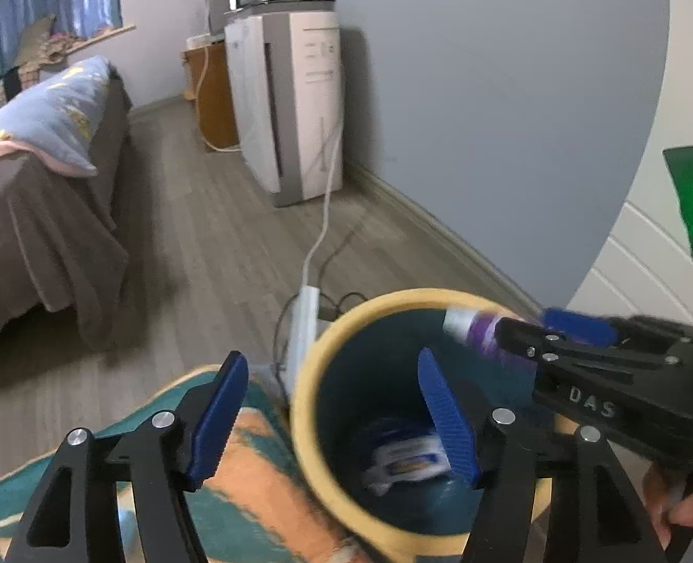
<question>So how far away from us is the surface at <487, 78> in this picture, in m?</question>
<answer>Maybe 0.453 m.</answer>
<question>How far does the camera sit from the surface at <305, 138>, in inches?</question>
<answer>Close to 32.1 in.</answer>
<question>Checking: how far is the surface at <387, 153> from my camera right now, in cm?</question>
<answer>I'd estimate 81.2 cm.</answer>
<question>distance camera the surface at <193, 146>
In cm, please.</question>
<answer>Close to 135.9 cm.</answer>
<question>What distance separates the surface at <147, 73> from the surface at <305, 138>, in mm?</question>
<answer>About 2439 mm.</answer>
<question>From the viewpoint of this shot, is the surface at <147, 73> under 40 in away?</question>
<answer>No.</answer>
